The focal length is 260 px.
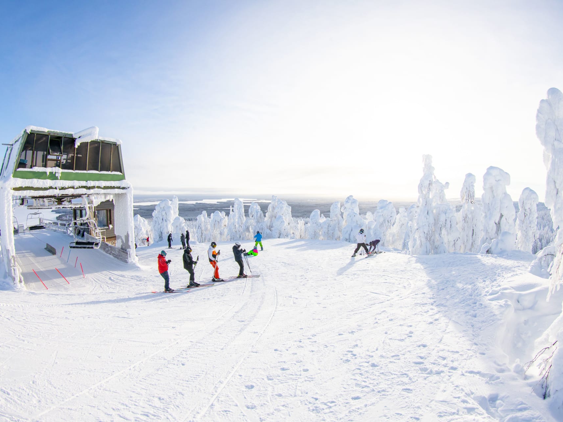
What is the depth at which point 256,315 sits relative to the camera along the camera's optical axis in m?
6.60

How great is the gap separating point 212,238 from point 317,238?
23657 millimetres

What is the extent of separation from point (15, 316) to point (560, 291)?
38.8 feet

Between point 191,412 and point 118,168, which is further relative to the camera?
point 118,168

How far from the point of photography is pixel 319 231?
3889 centimetres

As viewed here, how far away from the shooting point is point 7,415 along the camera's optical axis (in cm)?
341

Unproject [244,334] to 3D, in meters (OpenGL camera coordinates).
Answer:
(-0.78, -2.63, -5.52)

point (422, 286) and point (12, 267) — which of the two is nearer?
point (422, 286)

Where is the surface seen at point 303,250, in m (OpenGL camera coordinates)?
(1.42, -2.55, -16.41)

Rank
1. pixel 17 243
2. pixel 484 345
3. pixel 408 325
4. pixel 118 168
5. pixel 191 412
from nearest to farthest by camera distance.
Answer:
pixel 191 412
pixel 484 345
pixel 408 325
pixel 118 168
pixel 17 243

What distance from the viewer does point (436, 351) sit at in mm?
4317

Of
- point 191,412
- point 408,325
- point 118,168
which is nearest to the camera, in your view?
point 191,412

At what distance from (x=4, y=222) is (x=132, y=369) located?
32.5 feet

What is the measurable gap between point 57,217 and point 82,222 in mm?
15090

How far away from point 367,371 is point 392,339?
3.62 ft

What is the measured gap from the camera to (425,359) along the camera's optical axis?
13.7 feet

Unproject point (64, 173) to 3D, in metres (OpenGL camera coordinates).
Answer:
(-9.75, 1.66, -11.95)

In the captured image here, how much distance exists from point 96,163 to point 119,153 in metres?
1.23

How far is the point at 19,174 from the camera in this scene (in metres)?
10.7

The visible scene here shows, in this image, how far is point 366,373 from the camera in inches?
158

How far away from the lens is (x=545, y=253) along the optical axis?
698 centimetres

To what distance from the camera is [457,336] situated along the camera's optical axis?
4.65 meters
